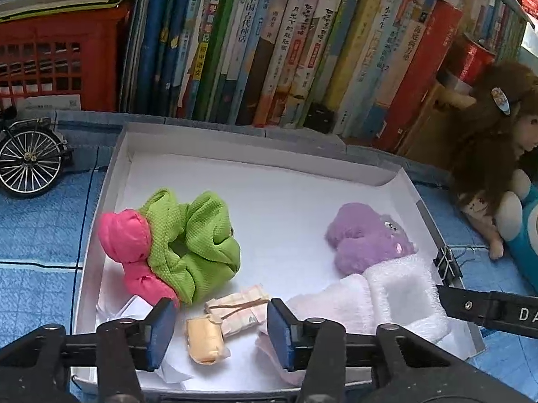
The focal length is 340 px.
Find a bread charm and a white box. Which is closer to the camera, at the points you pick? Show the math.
Bread charm: pixel (207, 339), depth ≈ 19.5 cm
White box: pixel (260, 155), depth ≈ 32.7 cm
Depths: 19.5 < 32.7
Answer: bread charm
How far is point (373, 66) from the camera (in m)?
0.361
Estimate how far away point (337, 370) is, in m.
0.071
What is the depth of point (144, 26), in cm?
26.3
